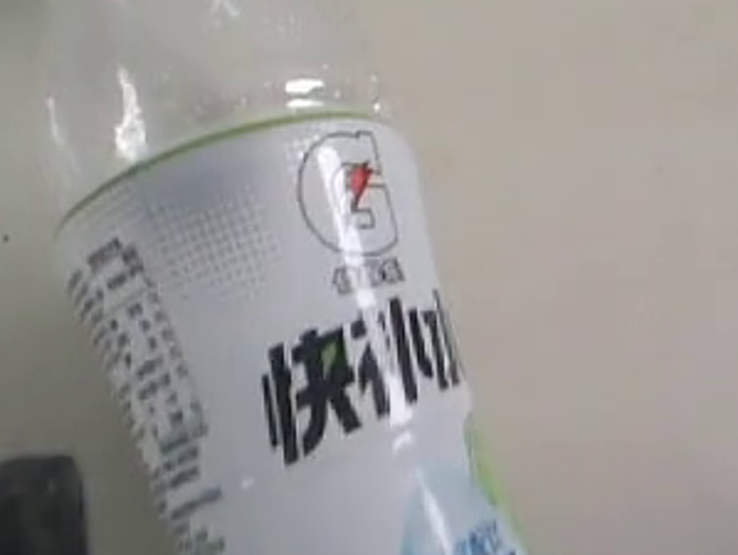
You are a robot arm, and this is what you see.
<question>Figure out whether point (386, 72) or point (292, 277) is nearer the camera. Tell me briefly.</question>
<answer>point (292, 277)</answer>
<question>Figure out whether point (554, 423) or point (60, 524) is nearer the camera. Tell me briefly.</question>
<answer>point (60, 524)</answer>
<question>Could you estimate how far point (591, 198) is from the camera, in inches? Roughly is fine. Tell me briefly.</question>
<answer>Maybe 11 inches.</answer>
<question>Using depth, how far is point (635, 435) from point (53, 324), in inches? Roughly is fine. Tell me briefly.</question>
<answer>5 inches</answer>
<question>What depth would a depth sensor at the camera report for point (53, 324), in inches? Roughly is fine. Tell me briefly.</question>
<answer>Looks like 10 inches.</answer>
